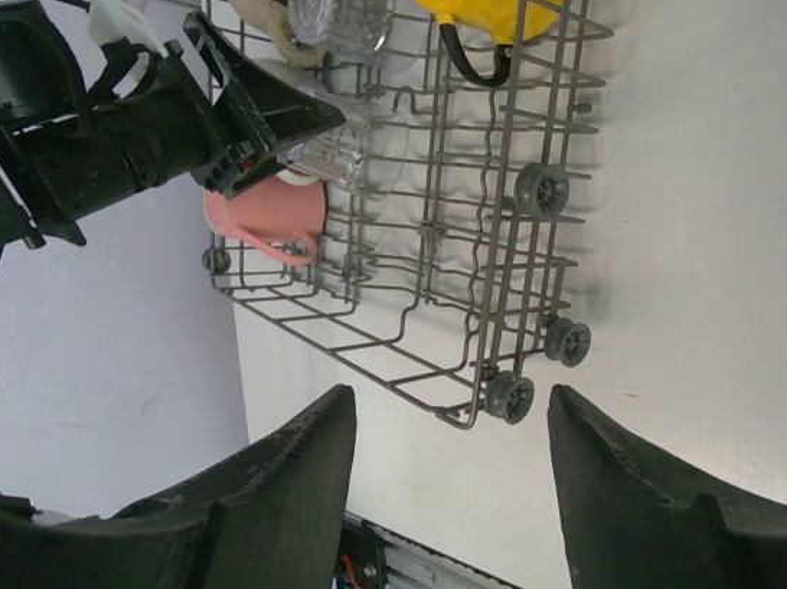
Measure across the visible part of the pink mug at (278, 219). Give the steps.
Actual span: about 11.6 cm
Edges: (206, 211), (321, 225)
Apparent span = sqrt((321 - 206)^2 + (225 - 211)^2) = 116 px
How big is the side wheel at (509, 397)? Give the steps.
Actual span: about 2.5 cm
Edges: (501, 417), (517, 379)
Apparent span = sqrt((517 - 501)^2 + (417 - 379)^2) = 41 px
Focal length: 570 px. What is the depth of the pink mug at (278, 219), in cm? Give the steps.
Distance = focal length * actual span / apparent span = 570 * 11.6 / 116 = 57.0 cm
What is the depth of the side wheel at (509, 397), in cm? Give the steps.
Distance = focal length * actual span / apparent span = 570 * 2.5 / 41 = 34.8 cm
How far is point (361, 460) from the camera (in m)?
0.632
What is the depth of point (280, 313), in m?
0.733
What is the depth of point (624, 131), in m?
0.357
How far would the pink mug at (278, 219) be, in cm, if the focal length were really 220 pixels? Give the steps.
Distance = focal length * actual span / apparent span = 220 * 11.6 / 116 = 22.0 cm
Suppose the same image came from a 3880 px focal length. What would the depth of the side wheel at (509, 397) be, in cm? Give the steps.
Distance = focal length * actual span / apparent span = 3880 * 2.5 / 41 = 236.6 cm
